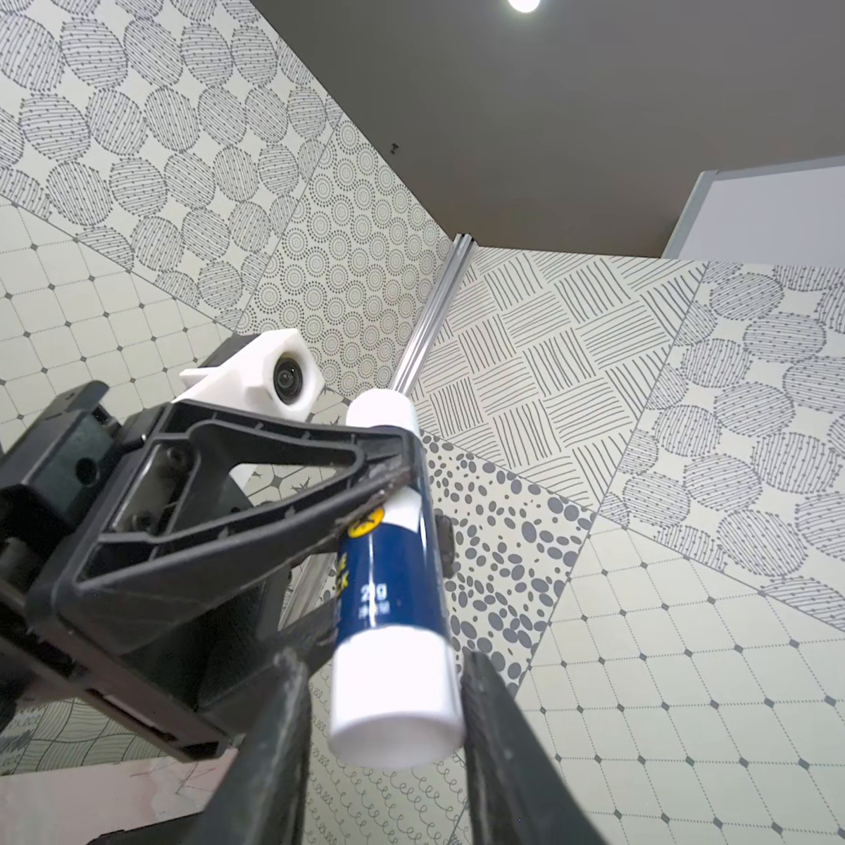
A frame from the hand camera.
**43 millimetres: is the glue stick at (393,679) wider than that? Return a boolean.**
false

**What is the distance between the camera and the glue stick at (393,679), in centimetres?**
Estimated at 8.3 centimetres.

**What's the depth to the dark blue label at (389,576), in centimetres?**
9.7 centimetres or so.

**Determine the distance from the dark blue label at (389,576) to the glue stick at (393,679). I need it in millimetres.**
Roughly 19 millimetres.

